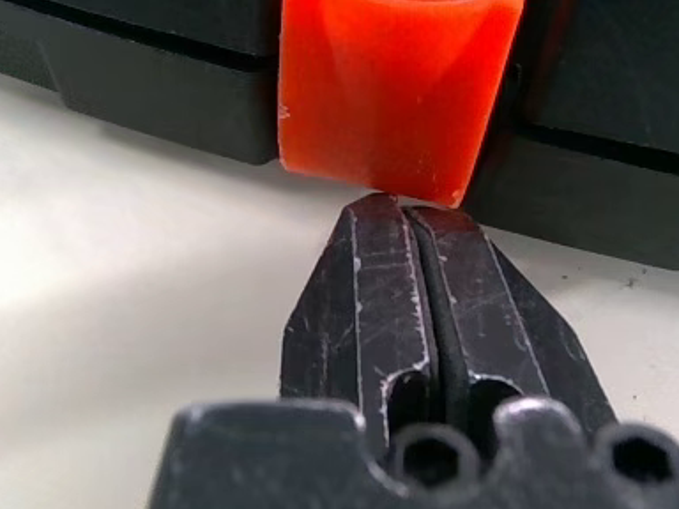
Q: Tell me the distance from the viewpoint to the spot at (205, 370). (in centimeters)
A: 10.5
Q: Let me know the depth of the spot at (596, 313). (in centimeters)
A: 11.0
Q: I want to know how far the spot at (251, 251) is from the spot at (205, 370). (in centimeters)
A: 2.1
